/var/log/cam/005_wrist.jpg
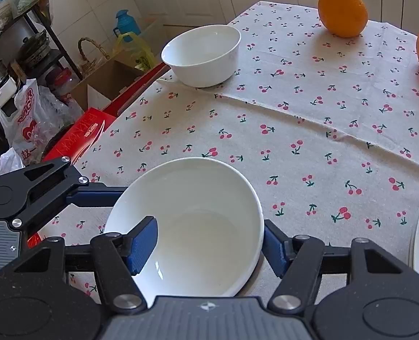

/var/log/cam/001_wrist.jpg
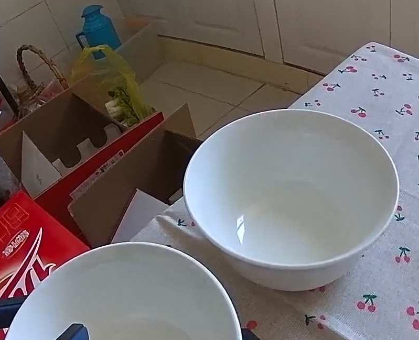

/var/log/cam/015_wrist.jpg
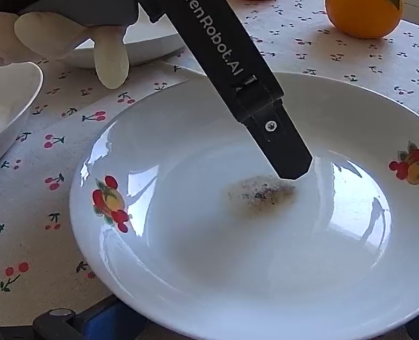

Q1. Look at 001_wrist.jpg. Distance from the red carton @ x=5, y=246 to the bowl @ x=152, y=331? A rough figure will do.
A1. ~0.41 meters.

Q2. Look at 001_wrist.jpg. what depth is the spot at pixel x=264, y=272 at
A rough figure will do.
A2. ~0.16 meters.

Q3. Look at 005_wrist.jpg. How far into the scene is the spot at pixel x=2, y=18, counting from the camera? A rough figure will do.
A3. ~0.82 meters.

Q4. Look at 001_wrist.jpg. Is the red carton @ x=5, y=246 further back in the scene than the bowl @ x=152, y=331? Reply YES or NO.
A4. YES.

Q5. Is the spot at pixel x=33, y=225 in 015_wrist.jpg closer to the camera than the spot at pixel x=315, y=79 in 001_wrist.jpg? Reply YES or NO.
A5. YES.

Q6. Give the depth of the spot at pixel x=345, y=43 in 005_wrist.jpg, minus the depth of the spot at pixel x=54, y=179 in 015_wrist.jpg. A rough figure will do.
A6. 0.12 meters.

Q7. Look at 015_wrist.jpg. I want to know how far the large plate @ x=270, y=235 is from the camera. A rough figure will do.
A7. ~0.16 meters.

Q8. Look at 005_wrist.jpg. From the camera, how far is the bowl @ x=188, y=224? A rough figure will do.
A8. ~0.17 meters.

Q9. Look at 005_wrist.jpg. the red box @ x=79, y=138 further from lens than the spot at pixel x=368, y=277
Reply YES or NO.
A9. YES.

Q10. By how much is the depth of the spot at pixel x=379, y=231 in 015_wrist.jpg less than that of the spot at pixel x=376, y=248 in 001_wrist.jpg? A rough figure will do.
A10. 0.06 meters.

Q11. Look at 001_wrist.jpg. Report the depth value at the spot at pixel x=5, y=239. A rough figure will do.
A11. ~0.49 meters.

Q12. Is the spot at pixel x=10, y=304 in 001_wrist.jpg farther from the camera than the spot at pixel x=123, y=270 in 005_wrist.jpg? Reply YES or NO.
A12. YES.

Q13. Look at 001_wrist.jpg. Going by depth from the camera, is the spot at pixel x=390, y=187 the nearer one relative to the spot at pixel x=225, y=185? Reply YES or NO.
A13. YES.

